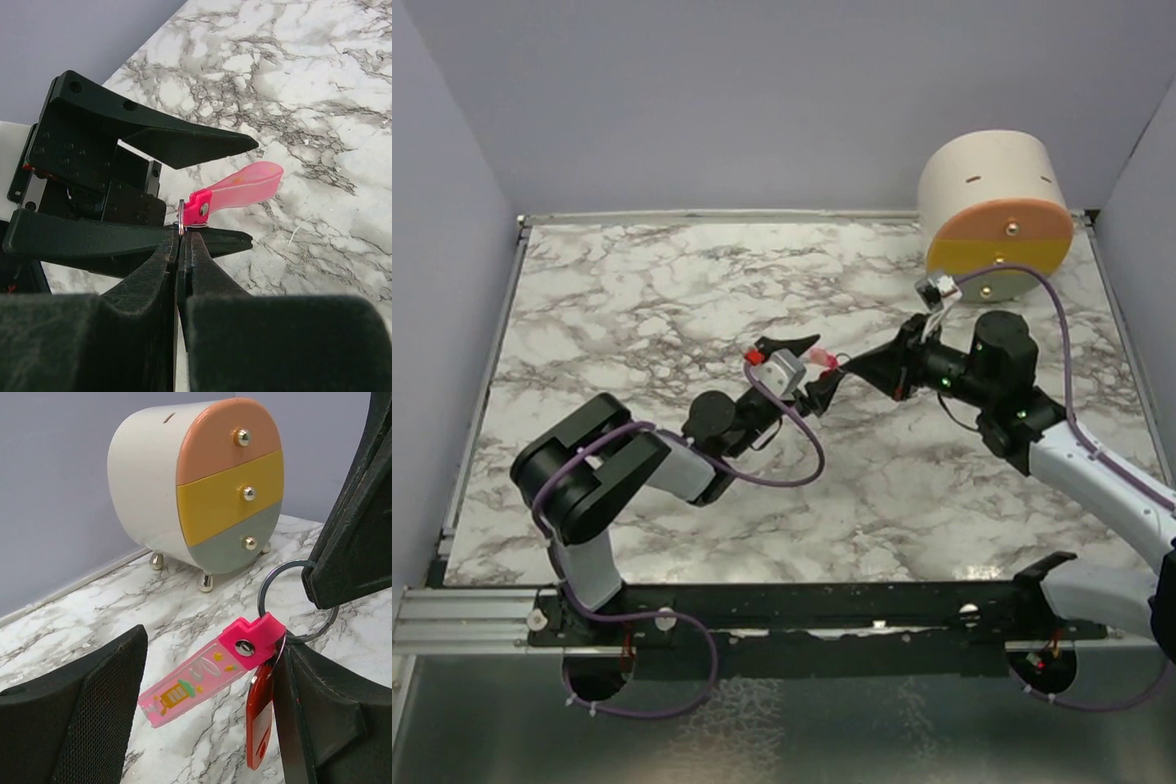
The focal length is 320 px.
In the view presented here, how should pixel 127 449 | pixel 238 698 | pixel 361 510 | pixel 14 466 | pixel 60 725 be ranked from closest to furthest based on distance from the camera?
pixel 60 725 < pixel 361 510 < pixel 238 698 < pixel 127 449 < pixel 14 466

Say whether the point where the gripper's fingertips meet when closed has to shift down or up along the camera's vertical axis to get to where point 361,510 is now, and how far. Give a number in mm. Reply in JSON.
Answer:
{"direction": "up", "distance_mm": 45}

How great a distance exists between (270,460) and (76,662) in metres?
0.461

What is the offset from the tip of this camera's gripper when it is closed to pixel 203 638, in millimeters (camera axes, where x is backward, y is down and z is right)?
(-266, 44, 6)

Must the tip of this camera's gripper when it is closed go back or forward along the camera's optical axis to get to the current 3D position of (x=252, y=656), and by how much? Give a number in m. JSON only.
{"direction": "back", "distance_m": 0.032}

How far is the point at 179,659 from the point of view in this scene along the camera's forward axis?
38.8cm

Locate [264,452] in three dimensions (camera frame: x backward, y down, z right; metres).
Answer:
(-0.465, -0.199, 0.102)

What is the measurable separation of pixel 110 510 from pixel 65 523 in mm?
86

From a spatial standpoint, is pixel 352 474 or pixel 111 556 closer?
pixel 352 474

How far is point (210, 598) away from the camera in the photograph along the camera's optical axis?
1.593ft

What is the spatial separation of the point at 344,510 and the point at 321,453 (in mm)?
615

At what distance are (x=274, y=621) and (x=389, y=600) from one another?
1.280 feet

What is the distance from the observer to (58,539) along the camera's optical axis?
55.9cm

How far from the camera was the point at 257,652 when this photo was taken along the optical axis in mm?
116

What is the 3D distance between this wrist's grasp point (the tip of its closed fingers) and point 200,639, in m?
0.268

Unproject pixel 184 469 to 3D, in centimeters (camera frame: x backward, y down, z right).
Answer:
(-37.8, -13.8, -1.3)

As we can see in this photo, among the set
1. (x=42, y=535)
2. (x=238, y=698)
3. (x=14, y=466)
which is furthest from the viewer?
(x=42, y=535)

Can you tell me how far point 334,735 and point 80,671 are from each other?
6.7cm

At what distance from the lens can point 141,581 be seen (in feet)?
1.820

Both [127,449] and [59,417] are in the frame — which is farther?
[59,417]

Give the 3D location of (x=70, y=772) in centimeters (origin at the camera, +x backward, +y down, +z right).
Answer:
(-7.5, 4.2, -2.9)

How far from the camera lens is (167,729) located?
312 millimetres

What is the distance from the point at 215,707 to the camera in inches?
12.74

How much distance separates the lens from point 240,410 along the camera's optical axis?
41.0 cm

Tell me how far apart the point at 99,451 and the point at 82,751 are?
1.860ft

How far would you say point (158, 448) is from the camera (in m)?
0.402

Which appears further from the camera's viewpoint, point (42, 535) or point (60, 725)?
point (42, 535)
